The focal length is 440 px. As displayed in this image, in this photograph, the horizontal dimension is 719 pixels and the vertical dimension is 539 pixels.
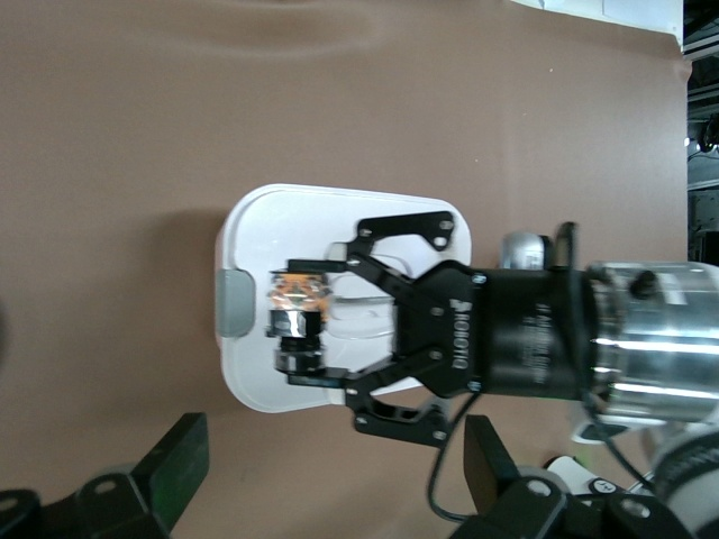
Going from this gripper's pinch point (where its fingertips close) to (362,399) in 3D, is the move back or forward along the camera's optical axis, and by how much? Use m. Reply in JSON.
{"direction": "forward", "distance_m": 0.077}

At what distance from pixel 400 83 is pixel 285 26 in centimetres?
19.8

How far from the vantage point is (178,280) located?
0.536 meters

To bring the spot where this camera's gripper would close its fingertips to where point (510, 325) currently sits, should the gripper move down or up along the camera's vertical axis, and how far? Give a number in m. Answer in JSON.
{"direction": "up", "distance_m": 0.037}

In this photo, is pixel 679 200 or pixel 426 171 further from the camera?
pixel 679 200

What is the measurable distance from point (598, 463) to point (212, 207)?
1.093 metres

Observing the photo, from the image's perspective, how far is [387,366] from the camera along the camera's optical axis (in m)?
0.236

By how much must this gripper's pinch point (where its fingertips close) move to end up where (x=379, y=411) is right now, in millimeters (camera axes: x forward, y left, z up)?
(82, -19, -16)

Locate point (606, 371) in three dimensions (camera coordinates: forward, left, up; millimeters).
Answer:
(204, -115, -46)

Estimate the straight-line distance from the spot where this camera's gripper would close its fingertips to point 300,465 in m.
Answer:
0.534

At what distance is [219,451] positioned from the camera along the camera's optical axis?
1.896 feet

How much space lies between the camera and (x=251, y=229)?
16.68 inches

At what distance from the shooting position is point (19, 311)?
0.455 metres

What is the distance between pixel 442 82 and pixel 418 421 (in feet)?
2.141

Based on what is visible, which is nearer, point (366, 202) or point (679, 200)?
point (366, 202)

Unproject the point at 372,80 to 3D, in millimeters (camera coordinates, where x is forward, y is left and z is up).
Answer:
(666, -14, 298)

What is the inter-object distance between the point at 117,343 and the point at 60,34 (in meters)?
0.340

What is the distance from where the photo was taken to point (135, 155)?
502mm

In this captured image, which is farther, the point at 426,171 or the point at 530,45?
the point at 530,45

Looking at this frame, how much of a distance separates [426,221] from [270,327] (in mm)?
110

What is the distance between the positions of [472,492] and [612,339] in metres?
0.110

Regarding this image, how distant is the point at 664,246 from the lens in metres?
1.205

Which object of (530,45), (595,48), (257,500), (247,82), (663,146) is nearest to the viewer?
(247,82)

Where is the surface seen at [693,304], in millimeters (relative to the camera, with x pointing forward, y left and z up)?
(197, -151, -14)

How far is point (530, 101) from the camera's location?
2.834 ft

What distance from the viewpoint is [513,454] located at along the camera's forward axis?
91.0cm

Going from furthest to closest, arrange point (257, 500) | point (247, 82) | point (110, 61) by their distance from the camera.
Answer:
point (257, 500)
point (247, 82)
point (110, 61)
